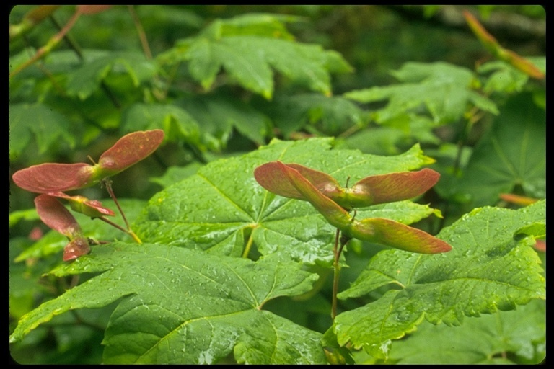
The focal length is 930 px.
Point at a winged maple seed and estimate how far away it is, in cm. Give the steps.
Location: (356, 197)
Edges: (254, 171), (450, 247)
Size in the image = sqrt((450 - 254)^2 + (247 - 171)^2) = 210 px
True size ≈ 6.2 cm
Depth = focal length * true size / size in the image = 930 * 6.2 / 210 = 27.5 cm
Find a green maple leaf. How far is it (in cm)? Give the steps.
Location: (185, 305)
Edges: (27, 313), (319, 335)
Size in the image = sqrt((319 - 27)^2 + (335 - 313)^2) = 293 px
True size ≈ 8.8 cm
Depth = focal length * true size / size in the image = 930 * 8.8 / 293 = 27.9 cm
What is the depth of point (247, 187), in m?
0.344
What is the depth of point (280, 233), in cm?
32.7
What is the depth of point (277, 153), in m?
0.358
